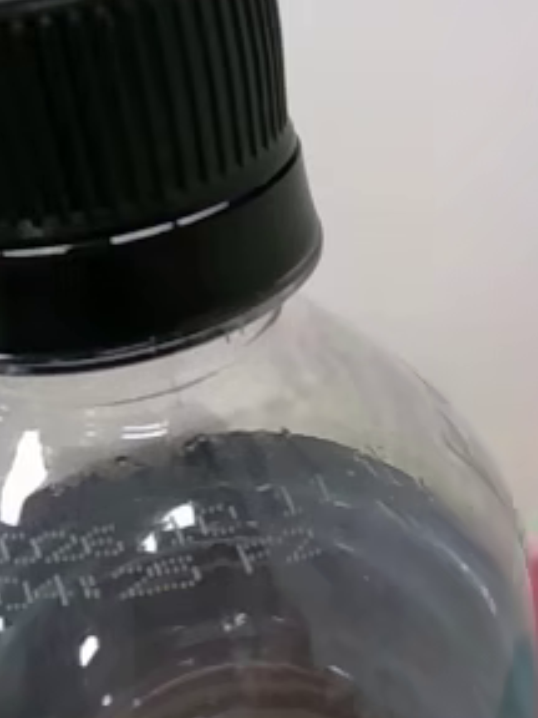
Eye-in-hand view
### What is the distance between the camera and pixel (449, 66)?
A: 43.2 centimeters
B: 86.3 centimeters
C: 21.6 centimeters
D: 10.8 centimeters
A: 43.2 centimeters

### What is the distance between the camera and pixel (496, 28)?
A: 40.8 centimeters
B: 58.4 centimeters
A: 40.8 centimeters

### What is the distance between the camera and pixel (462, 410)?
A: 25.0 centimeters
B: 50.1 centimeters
B: 50.1 centimeters

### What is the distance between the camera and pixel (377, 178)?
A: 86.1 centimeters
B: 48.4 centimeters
B: 48.4 centimeters

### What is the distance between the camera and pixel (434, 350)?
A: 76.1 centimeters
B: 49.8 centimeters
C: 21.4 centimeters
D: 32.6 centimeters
B: 49.8 centimeters

